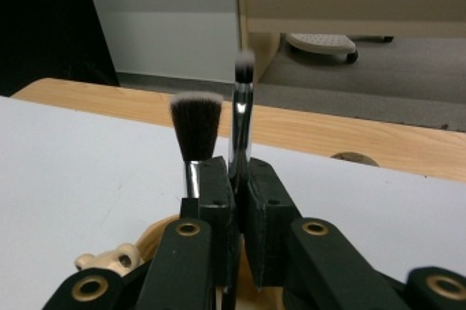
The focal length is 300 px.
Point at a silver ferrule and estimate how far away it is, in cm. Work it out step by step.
Pixel: (237, 175)
Edge pixels: (236, 192), (244, 84)
Size in pixels = sqrt((244 - 236)^2 + (192 - 84)^2) = 108 px
Actual size ≈ 3.4 cm
Distance from the camera = focal length * actual size / size in pixels = 300 * 3.4 / 108 = 9.4 cm
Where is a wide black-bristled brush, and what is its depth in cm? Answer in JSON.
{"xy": [194, 105], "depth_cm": 11.0}
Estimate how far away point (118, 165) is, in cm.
30.6
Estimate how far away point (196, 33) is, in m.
1.353
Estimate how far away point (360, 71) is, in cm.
153.9
